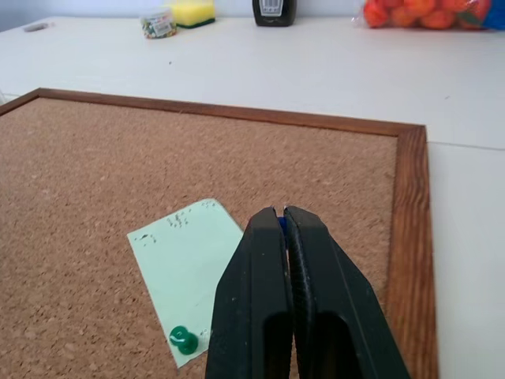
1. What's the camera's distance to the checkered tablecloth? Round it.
No checkered tablecloth in view.
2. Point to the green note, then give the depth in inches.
x=190, y=264, 6 inches
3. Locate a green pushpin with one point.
x=185, y=340
